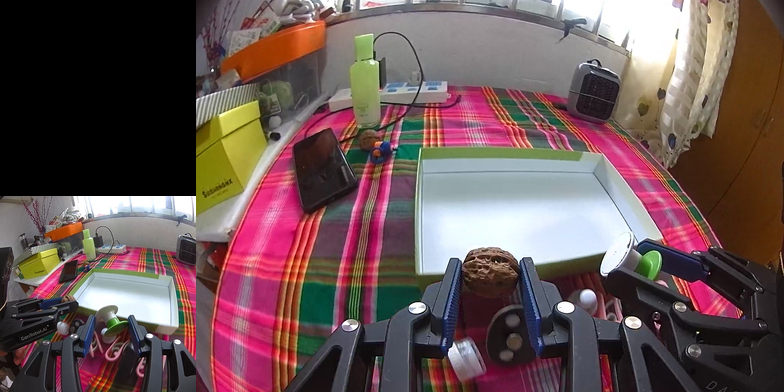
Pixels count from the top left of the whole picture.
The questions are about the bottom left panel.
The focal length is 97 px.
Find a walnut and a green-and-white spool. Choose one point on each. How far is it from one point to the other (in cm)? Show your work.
Walnut: pixel (68, 298), depth ≈ 15.8 cm
Green-and-white spool: pixel (111, 318), depth ≈ 11.3 cm
Offset across the image ≈ 7.8 cm
Depth offset = 15.8 - 11.3 = 4.5 cm
Distance = sqrt(offset across the image^2 + depth offset^2) = sqrt(7.8^2 + 4.5^2) = 9.0 cm
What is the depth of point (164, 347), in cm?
6.3
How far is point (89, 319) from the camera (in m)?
0.107
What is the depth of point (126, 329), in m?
0.176
